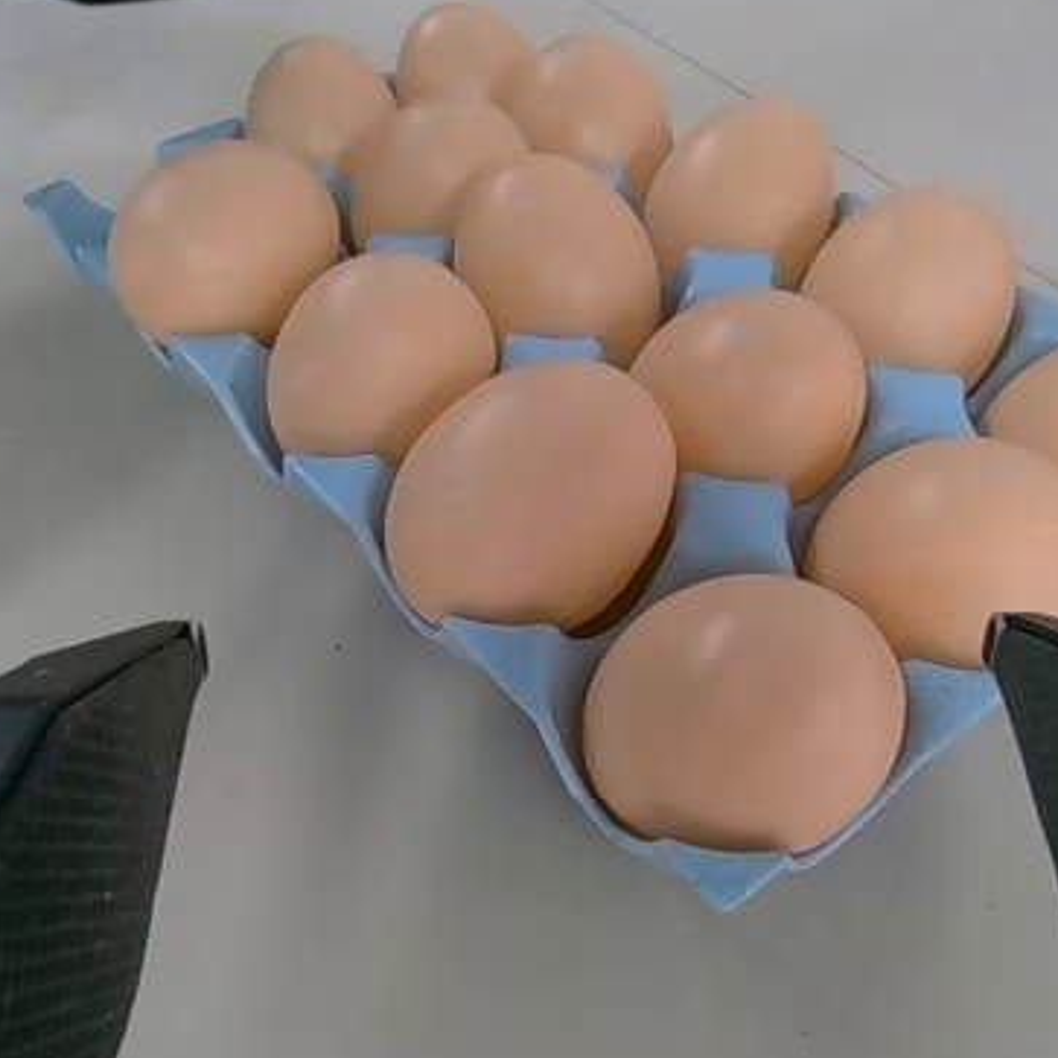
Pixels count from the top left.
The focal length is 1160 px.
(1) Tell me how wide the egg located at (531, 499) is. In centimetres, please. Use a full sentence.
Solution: The egg located at (531, 499) measures 4.3 centimetres across.
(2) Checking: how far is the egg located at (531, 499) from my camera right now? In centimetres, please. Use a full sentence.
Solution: Relative to the camera, the egg located at (531, 499) sits at a depth of 17.6 centimetres.
